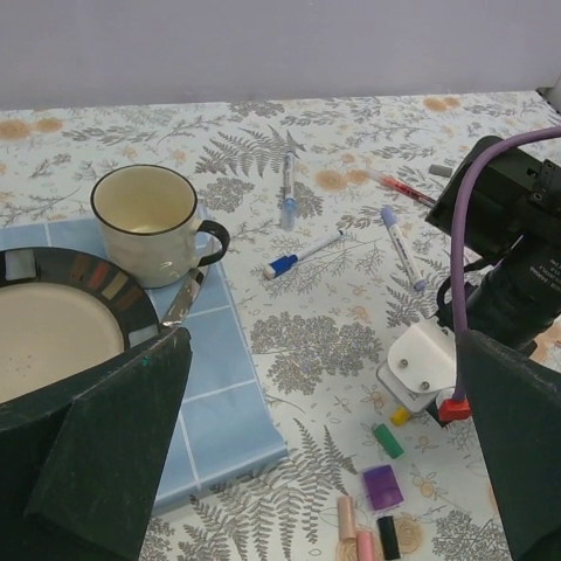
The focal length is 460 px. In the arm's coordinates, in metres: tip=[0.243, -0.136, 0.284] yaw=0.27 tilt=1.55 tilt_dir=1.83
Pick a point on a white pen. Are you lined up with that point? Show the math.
White pen: at (388, 216)
Where the gripper would land if it went straight down: (250, 515)
Gap right in the picture ≈ 0.133 m
Gap up in the picture ≈ 0.347 m
Picture right, in the arm's axes = (cos(yaw), sin(yaw)) = (cos(0.27), sin(0.27)) = (0.964, 0.267)
Picture up, in the arm's axes = (-sin(yaw), cos(yaw)) = (-0.267, 0.964)
Move = gap right * picture right + gap up * picture up = 0.133 * (0.964, 0.267) + 0.347 * (-0.267, 0.964) = (0.036, 0.370) m
New position = tip + move = (0.243, -0.136) + (0.036, 0.370) = (0.279, 0.234) m
Distance to move = sqrt(0.036^2 + 0.370^2) = 0.372 m
Lined up (within 0.02 m)? 0.372 >= 0.02, so no
